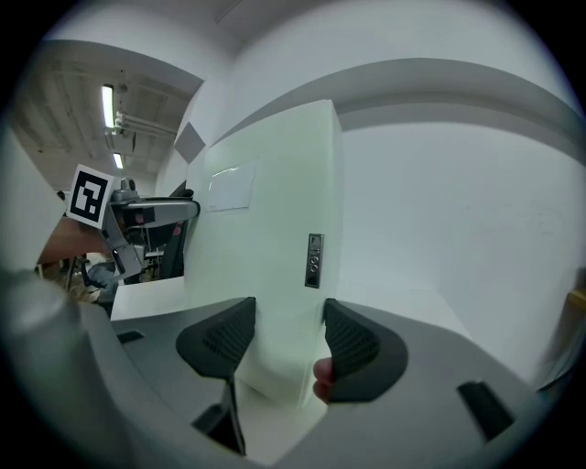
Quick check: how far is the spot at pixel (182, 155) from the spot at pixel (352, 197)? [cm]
129.9 centimeters
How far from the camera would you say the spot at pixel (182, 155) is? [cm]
87.0 centimeters
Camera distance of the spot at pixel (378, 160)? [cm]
39.4 centimeters
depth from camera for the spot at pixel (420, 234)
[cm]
33.1 centimeters
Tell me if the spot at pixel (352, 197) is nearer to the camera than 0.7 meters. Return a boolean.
true
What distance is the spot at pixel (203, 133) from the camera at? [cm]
69.4 centimeters
